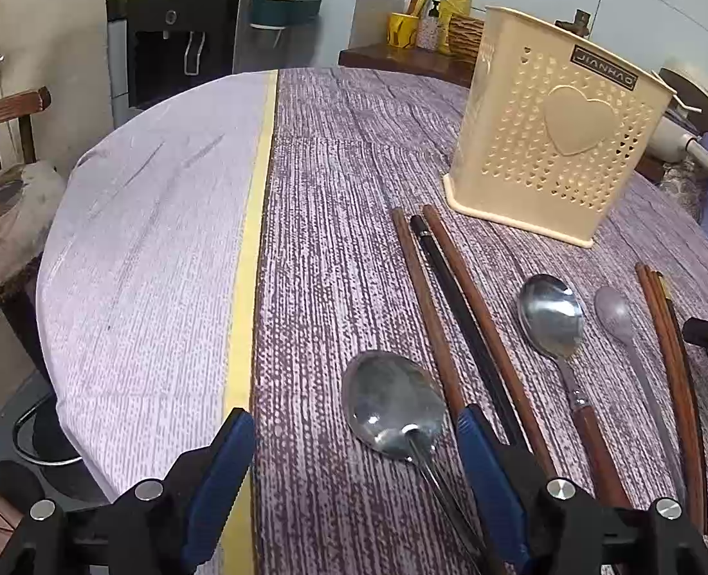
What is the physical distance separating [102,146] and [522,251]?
358mm

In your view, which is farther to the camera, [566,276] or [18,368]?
[18,368]

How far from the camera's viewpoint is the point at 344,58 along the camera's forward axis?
2.649ft

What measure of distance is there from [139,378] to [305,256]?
0.110m

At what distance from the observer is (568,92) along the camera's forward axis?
207 mm

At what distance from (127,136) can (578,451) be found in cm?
41.4

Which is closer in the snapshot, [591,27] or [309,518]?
[309,518]

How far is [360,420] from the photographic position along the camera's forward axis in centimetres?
14.7

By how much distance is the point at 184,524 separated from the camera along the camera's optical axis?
62mm

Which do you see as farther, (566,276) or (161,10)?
(161,10)

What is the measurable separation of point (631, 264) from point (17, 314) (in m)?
0.795

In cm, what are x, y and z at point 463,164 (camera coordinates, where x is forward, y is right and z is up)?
(27.0, 7.9, 9.0)

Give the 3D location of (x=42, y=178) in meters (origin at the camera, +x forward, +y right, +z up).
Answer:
(0.448, -0.475, 0.176)

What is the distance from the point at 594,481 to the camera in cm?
13.9

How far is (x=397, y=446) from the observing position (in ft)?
0.456

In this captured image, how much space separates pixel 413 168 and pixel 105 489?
0.315 m

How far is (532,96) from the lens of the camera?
215 mm

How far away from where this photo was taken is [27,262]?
35.0cm

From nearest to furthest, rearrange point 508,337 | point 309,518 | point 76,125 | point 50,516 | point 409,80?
point 50,516 < point 309,518 < point 508,337 < point 409,80 < point 76,125

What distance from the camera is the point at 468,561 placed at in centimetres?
11.1

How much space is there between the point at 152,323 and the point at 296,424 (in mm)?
84

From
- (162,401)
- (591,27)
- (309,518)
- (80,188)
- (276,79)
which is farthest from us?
(591,27)

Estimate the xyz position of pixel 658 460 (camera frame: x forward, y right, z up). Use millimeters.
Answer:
(147, 162, -89)
